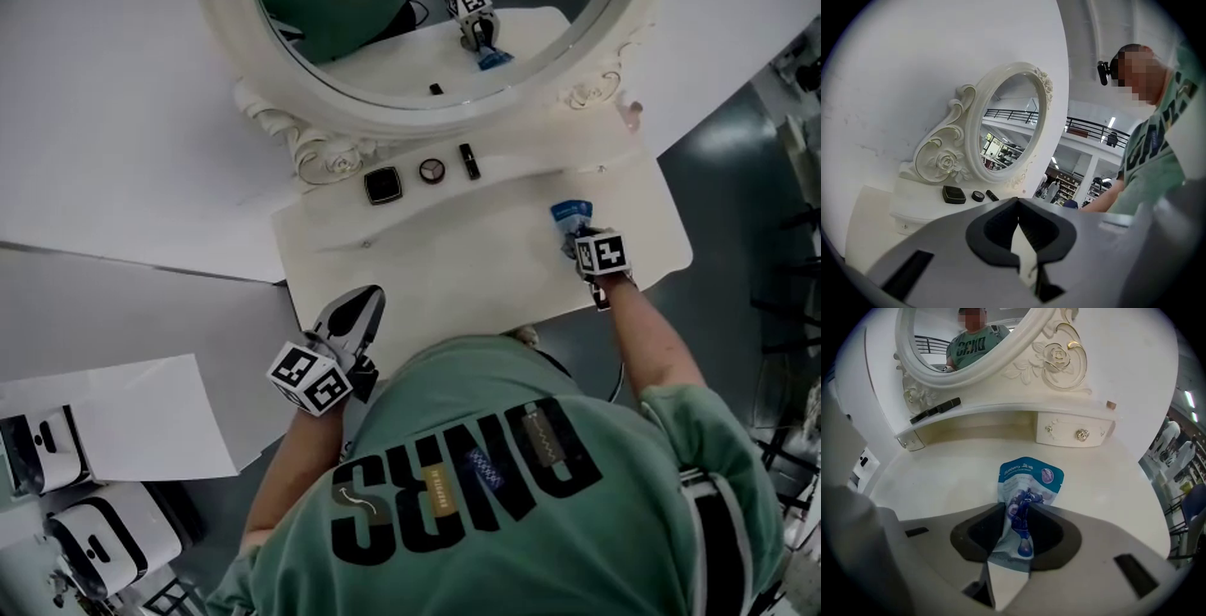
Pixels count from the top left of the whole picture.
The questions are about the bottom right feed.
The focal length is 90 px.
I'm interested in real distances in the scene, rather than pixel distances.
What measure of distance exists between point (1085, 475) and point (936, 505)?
266 mm

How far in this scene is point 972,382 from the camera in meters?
0.19

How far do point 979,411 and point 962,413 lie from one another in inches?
1.57

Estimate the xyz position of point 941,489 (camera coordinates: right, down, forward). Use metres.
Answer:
(-0.142, 0.058, 0.143)

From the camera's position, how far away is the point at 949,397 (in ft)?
0.73

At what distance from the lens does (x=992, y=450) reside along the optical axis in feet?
0.65

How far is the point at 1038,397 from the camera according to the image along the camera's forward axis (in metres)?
0.21

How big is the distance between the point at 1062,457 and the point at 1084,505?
9.5 cm

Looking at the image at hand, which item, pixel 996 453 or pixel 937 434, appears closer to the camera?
pixel 996 453

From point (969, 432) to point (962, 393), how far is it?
0.13m

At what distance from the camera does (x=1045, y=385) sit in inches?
7.52

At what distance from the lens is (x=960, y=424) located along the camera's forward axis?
0.934 ft

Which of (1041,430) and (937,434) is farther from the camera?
(937,434)

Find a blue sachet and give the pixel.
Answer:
(1029, 478)

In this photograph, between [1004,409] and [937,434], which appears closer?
[1004,409]

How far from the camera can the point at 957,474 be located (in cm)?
16.4

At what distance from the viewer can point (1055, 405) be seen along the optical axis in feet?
0.46

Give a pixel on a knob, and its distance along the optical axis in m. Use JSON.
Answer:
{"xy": [1082, 433], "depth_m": 0.146}

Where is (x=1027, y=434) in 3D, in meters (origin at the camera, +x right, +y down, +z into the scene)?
(0.031, -0.064, 0.227)
